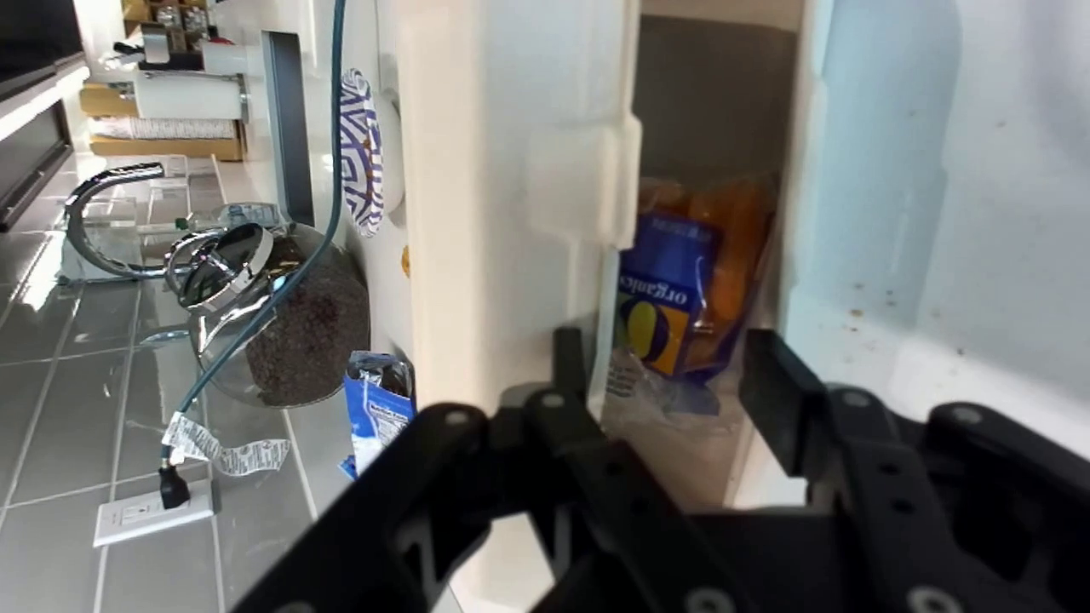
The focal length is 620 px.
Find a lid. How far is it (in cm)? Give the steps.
Pixel: (232, 256)
Edges: (184, 306), (262, 228)
Span in pixels = √((262 − 184)² + (306 − 228)²) = 110 px
Physical span ≈ 13.0 cm
Depth = focal length × physical span / span in pixels = 620 × 13.0 / 110 = 73.3 cm
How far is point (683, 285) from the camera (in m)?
0.206
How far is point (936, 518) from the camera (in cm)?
8.5
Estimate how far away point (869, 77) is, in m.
0.180
